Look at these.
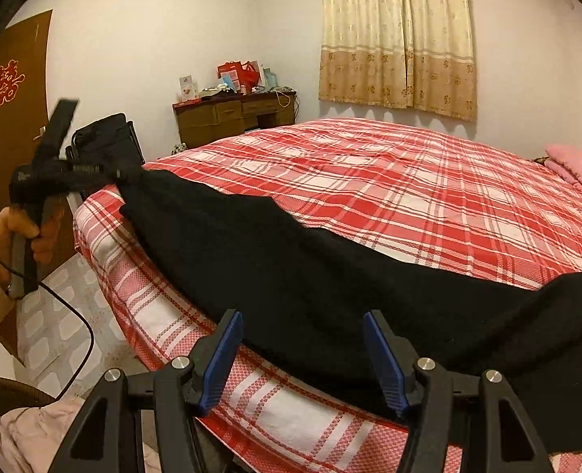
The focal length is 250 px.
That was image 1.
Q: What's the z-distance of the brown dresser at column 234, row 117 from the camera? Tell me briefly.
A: About 1.94 m.
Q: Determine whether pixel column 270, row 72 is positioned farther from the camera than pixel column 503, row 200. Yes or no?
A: yes
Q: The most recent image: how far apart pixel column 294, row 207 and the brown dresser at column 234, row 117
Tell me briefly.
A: Looks like 1.96 m.
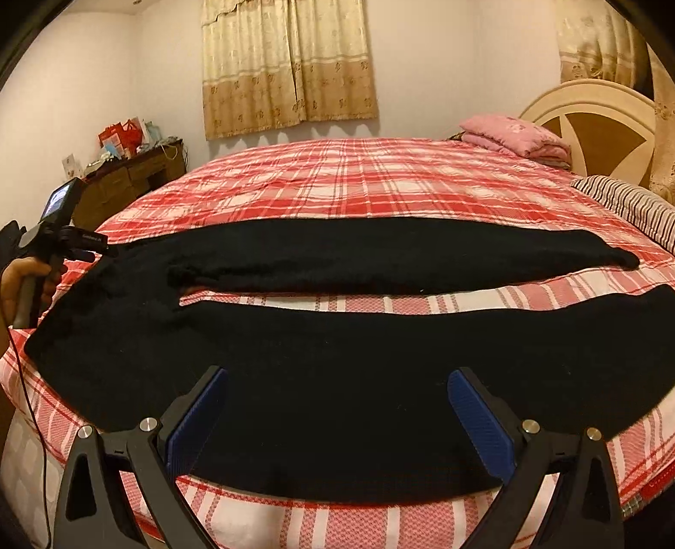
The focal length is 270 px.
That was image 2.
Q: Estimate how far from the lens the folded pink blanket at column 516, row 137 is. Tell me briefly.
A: Estimated at 0.89 m.
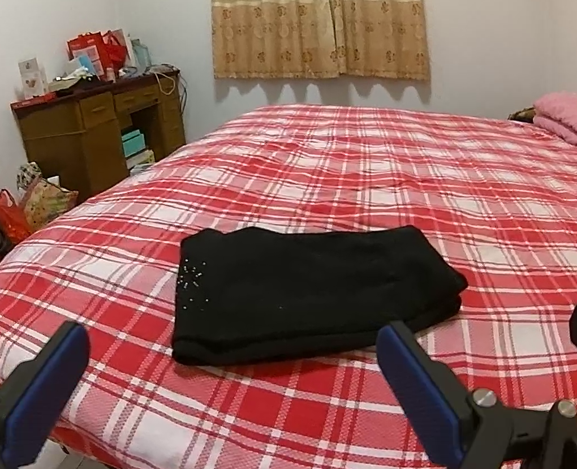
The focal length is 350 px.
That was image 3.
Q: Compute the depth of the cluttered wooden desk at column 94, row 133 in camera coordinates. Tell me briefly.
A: I'd estimate 1.67 m.
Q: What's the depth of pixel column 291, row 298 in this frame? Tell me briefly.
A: It's about 0.33 m away.
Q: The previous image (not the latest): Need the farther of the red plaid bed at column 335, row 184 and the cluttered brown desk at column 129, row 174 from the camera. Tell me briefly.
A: The cluttered brown desk sits farther back.
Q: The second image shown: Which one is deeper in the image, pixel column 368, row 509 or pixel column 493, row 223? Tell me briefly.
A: Pixel column 493, row 223 sits farther back.
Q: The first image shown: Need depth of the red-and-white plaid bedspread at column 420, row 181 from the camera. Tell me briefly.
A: Looks like 0.42 m.
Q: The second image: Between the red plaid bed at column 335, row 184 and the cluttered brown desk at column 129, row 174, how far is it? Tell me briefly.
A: Roughly 2.00 m in a straight line.
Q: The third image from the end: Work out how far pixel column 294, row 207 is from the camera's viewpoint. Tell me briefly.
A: Around 0.34 m.
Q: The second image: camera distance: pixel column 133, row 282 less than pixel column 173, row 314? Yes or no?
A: no
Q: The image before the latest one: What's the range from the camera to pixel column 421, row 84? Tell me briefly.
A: It's about 1.81 m away.
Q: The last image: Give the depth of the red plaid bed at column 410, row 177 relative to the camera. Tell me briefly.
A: Estimated at 0.69 m.
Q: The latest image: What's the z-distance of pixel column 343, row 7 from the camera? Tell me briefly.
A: The depth is 1.99 m.
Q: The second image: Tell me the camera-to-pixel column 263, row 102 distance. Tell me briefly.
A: Depth: 1.91 m.
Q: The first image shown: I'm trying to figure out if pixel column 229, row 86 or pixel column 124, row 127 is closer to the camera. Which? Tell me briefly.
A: The nearer one is pixel column 124, row 127.
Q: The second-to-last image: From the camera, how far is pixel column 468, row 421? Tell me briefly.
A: Estimated at 0.08 m.
